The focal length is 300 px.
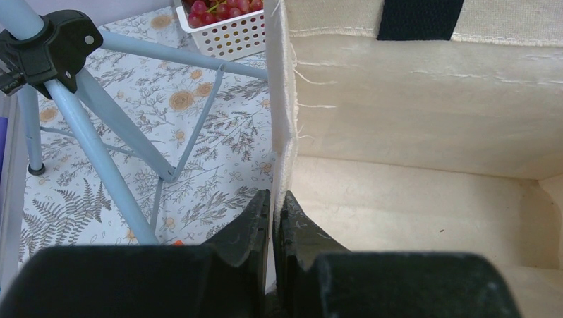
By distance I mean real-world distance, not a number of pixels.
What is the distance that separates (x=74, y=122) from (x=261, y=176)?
0.810 ft

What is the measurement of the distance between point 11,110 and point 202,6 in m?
0.39

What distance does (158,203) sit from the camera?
15.62 inches

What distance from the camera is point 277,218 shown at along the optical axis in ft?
0.38

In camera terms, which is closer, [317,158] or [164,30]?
[317,158]

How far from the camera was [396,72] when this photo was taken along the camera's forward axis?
0.660ft

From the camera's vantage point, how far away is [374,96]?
23.4 cm

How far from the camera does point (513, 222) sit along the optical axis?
1.135 feet

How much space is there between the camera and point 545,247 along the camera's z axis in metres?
0.33

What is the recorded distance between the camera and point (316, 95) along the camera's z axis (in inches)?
9.26

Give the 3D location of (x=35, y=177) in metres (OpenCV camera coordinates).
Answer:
(-0.359, 0.027, 0.435)

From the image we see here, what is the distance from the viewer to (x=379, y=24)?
6.35 inches

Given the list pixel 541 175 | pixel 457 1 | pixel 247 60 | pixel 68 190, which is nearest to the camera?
pixel 457 1

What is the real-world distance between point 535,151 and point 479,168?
0.06 m

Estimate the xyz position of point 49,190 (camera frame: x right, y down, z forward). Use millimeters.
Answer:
(-330, 45, 423)

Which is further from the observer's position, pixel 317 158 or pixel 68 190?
pixel 68 190

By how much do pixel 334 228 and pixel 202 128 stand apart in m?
0.24

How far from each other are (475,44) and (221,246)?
181mm

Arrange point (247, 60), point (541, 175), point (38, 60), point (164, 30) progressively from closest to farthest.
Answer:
point (38, 60), point (541, 175), point (247, 60), point (164, 30)

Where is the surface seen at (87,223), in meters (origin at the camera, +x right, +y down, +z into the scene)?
(-0.257, 0.085, 0.397)

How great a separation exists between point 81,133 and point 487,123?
31.4 centimetres

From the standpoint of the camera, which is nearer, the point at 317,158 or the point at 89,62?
the point at 317,158

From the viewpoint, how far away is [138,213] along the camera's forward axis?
22.7 cm
